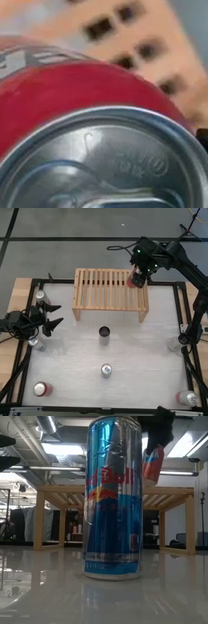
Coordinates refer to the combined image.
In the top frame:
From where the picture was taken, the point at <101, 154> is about 0.087 metres away.
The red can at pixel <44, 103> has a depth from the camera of 0.084 metres.
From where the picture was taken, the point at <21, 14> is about 0.245 metres away.
